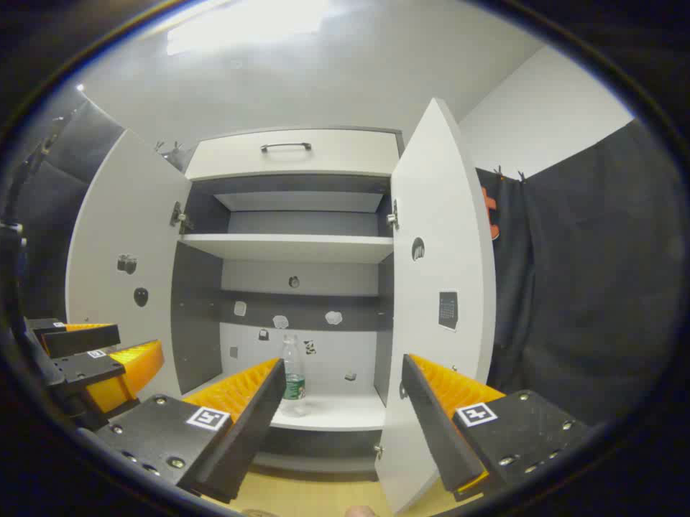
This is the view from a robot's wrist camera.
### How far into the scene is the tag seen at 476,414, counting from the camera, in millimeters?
About 59 millimeters.

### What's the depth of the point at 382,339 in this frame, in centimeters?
I'd estimate 59.0 centimeters.

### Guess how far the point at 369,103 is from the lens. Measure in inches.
It's 57.0 inches away.

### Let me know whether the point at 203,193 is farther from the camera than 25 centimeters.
Yes

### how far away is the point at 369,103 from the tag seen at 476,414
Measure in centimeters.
roughly 203.7 centimeters

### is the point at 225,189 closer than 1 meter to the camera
Yes

